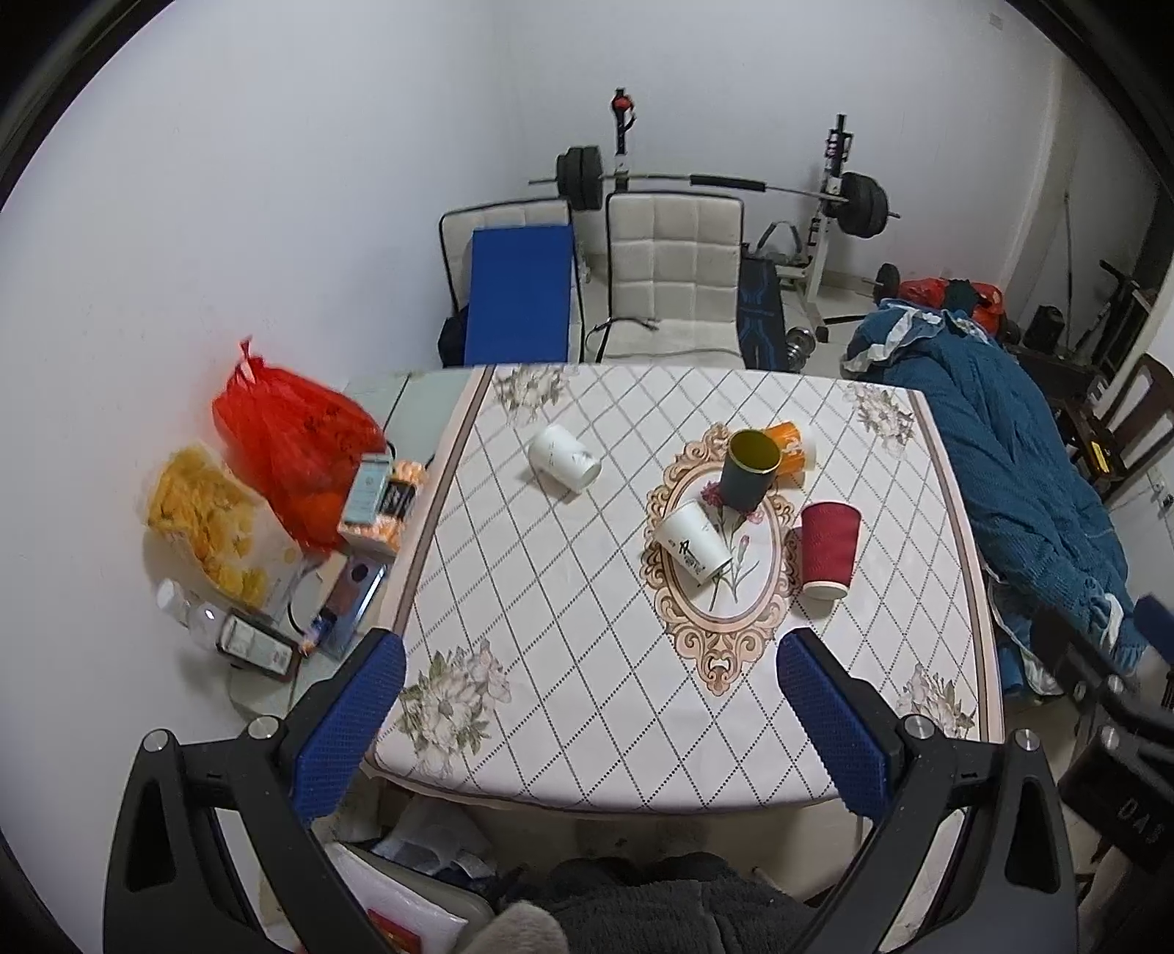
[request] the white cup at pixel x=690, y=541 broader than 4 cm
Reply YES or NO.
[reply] YES
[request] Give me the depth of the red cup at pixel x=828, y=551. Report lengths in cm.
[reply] 49.3 cm
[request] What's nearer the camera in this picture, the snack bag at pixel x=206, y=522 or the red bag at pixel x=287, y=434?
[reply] the snack bag
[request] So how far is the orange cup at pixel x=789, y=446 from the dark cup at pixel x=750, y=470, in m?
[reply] 0.111 m
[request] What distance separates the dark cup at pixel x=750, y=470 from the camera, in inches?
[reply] 20.5 in
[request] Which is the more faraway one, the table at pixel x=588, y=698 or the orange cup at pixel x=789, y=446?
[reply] the orange cup
